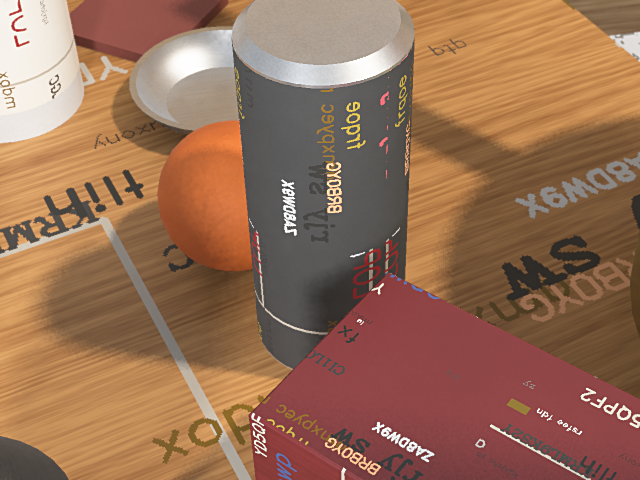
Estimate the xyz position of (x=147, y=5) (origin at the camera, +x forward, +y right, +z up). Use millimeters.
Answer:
(575, -85, 116)

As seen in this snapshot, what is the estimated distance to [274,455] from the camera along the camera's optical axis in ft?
1.007

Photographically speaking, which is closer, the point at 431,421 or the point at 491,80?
the point at 431,421

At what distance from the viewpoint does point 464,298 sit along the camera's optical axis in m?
0.437

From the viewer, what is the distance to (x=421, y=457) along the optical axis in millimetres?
291

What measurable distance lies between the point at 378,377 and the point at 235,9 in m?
0.317

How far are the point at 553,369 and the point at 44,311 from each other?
0.209 meters

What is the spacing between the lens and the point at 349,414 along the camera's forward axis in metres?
0.301

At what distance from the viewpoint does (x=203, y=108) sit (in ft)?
1.697

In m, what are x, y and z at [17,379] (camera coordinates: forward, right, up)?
(0.413, -0.108, -0.050)

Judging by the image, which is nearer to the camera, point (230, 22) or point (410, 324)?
point (410, 324)

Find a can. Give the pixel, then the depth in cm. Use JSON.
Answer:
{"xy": [322, 158], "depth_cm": 33.6}

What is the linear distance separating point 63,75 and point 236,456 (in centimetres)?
20.5

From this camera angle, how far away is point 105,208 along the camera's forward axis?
18.79 inches

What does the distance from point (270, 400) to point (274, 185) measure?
74 millimetres

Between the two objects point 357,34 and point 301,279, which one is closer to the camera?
point 357,34

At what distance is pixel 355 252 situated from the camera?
364 millimetres

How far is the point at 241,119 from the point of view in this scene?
0.348 metres
